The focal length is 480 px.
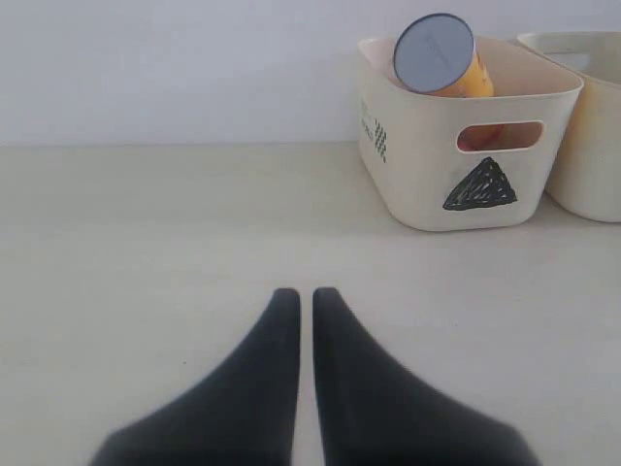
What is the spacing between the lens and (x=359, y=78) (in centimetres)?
55.5

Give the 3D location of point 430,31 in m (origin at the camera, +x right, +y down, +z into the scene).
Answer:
(0.099, -0.146, 0.389)

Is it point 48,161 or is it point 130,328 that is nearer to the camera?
point 130,328

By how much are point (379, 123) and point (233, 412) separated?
1.480 ft

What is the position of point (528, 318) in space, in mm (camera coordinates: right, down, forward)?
(170, 83, 373)

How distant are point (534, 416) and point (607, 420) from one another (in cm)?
4.4

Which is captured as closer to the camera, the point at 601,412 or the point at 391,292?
the point at 601,412

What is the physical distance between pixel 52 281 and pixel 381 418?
16.57 inches

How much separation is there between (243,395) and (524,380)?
1.019ft

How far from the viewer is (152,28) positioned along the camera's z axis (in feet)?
1.859

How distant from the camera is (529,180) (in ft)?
1.476

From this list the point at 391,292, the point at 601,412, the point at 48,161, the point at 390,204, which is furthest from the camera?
the point at 48,161

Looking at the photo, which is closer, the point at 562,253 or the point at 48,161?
the point at 562,253

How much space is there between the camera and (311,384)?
4.33 inches

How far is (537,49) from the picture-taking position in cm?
56.9

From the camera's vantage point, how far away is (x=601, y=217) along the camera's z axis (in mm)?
486

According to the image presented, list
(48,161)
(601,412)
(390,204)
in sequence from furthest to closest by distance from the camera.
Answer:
(48,161) → (390,204) → (601,412)

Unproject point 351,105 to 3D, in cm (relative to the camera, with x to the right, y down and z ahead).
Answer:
(5.7, -14.0, 63.1)

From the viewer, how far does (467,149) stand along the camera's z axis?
43.5 centimetres

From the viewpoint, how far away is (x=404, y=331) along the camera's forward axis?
36.1 cm

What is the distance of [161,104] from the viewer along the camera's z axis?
620mm

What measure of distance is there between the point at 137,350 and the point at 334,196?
0.273 meters

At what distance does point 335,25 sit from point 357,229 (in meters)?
0.257
